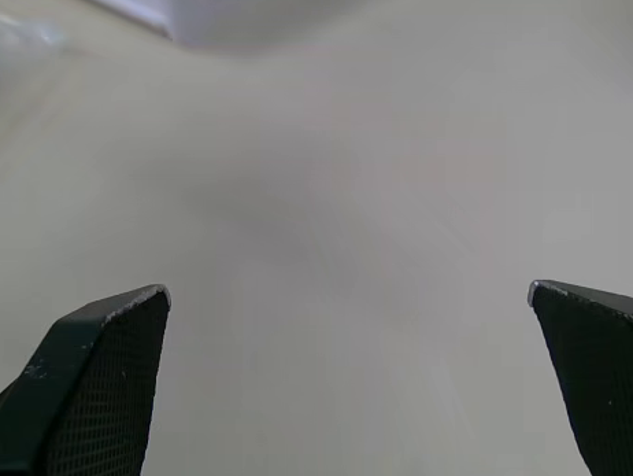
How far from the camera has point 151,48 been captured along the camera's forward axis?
31.8cm

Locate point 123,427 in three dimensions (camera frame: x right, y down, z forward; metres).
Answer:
(-0.027, 0.027, 0.075)

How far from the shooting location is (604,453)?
79mm

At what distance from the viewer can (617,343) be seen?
0.248 feet

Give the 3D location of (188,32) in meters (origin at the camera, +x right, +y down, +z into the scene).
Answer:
(-0.074, -0.118, 0.312)

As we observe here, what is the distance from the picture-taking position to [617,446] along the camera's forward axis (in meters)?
0.07

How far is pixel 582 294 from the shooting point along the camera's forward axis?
88 mm

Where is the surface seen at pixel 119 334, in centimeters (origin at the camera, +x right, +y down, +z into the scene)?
(-2.8, 1.4, 7.6)

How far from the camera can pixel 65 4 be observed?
1.091 ft

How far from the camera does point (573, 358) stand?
0.09 m

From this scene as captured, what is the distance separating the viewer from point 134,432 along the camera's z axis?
0.262 feet

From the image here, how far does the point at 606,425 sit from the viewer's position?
0.08 meters
